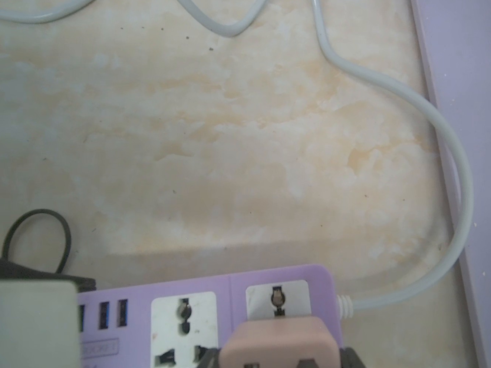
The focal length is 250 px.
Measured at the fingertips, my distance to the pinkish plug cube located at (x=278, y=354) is 0.02 m.
